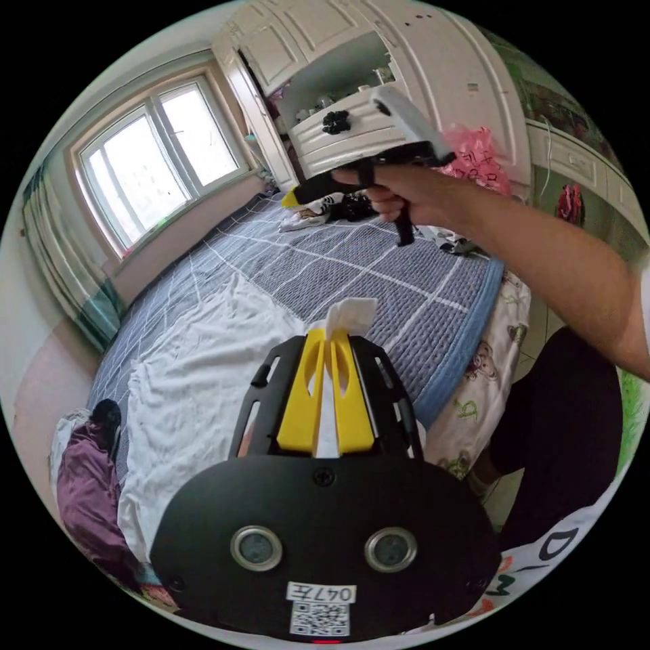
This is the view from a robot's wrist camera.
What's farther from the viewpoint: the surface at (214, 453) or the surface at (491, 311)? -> surface at (491, 311)
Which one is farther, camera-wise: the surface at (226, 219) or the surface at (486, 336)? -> surface at (226, 219)
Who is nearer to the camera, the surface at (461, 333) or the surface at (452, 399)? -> surface at (452, 399)
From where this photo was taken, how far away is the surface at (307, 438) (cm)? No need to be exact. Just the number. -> 6
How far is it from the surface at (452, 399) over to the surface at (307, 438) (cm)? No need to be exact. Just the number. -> 25
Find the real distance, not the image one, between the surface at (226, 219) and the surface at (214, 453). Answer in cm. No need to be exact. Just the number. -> 220
